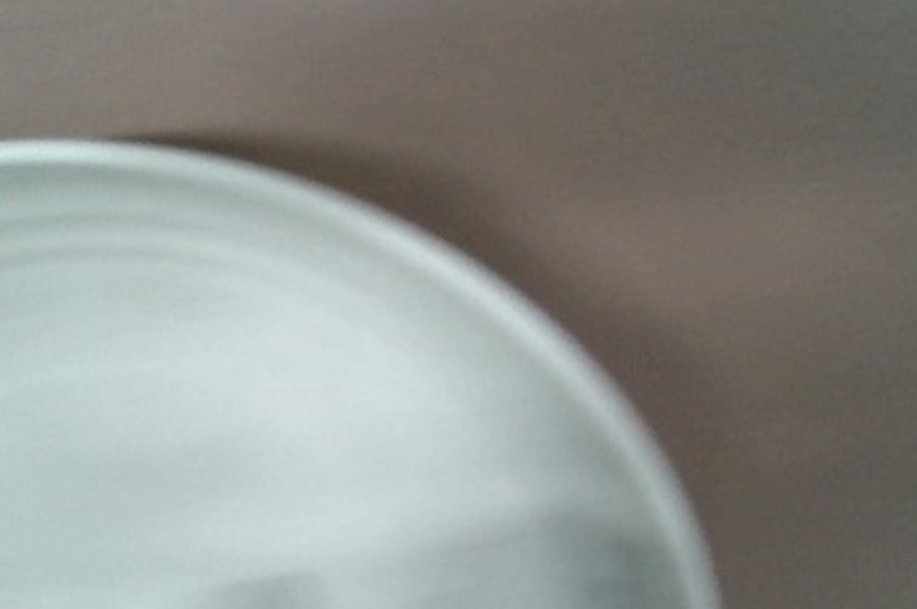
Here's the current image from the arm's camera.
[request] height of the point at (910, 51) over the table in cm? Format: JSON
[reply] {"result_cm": 0.0}
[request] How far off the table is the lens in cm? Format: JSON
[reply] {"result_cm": 16.5}
